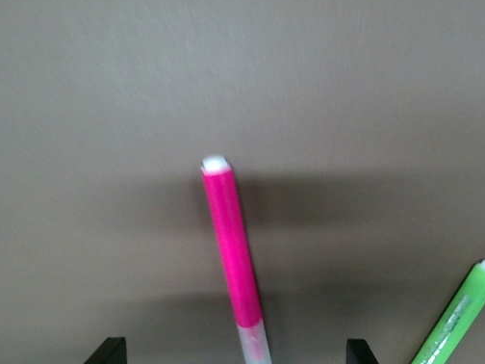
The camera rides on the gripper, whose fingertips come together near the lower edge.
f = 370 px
the pink marker located at [235, 265] relative to the jaws, all three axes please
(in cm) Just the number. Use signs: + is left and down and forward. [0.4, -2.6, 4.5]
